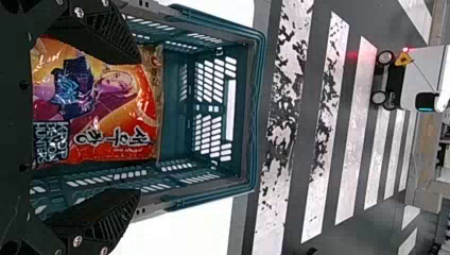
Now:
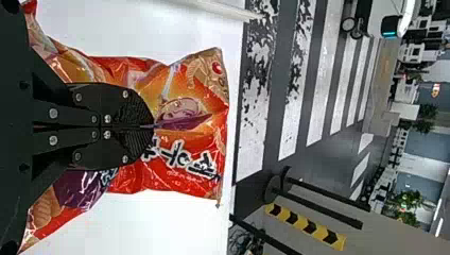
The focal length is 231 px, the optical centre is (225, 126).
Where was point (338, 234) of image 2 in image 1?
out of view
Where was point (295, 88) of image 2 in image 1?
[320, 165]
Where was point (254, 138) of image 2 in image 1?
[272, 221]
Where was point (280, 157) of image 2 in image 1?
[304, 239]
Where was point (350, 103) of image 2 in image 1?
[388, 174]
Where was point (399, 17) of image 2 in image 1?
[435, 95]
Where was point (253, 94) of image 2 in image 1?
[272, 176]
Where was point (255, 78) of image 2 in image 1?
[275, 159]
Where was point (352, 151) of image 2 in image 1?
[394, 226]
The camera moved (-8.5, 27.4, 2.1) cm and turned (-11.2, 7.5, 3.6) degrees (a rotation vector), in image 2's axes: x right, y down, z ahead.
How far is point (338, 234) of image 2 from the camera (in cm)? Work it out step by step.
In image 1: out of view, so can't triangulate
Estimated depth ≈ 205.9 cm
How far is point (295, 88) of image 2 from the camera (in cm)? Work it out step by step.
In image 1: (320, 165)
Lens distortion: small
Corrected for the turn = (320, 165) rotated by (11.2, -7.5, -3.6) degrees = (286, 114)
Disparity in y = 114 − 88 = 26 px
Pixels from centre = 114 − 126 = -12 px
Depth = (focal length × move down − pixels from centre × move ahead) / disparity = (231 × 27.4 − (-12) × 2.1) / 26 = (6329.4 − (-25.2)) / 26 = 6354.6 / 26 = 244.4 cm
